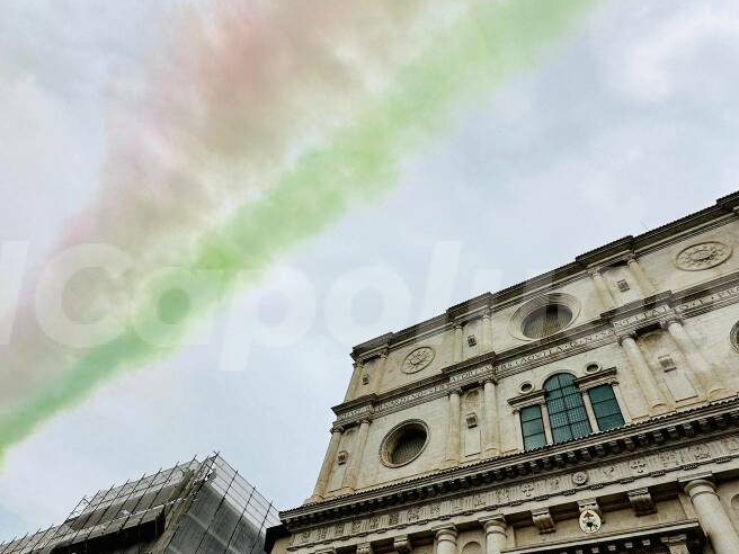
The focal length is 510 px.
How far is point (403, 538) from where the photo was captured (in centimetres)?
1499

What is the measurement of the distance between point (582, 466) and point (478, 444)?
426 cm

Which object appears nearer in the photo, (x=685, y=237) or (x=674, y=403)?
(x=674, y=403)

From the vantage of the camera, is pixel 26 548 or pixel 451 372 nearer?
pixel 451 372

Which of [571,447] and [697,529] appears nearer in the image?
[697,529]

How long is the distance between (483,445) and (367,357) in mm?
10295

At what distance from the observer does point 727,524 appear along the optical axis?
34.1ft

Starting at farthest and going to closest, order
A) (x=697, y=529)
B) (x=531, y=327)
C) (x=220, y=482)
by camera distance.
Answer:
(x=220, y=482) > (x=531, y=327) > (x=697, y=529)

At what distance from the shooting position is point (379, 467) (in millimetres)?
19092

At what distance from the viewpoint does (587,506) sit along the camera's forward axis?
491 inches

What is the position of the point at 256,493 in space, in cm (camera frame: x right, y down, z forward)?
(-648, 1268, 2895)

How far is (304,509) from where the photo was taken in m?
17.9

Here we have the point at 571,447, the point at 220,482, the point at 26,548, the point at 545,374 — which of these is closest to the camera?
the point at 571,447

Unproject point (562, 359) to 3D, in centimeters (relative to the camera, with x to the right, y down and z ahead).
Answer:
(709, 310, 1805)

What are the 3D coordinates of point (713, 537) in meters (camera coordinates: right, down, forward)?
(7.43, 5.66, 10.35)

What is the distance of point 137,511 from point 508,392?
20593 mm

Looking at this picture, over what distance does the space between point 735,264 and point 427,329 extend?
43.0 feet

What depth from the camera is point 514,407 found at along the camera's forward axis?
689 inches

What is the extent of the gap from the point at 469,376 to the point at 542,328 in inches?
158

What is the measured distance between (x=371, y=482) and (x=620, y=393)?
30.7ft

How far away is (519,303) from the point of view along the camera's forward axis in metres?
22.8

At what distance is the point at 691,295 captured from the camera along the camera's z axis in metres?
16.7

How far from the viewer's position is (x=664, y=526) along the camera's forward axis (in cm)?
1082
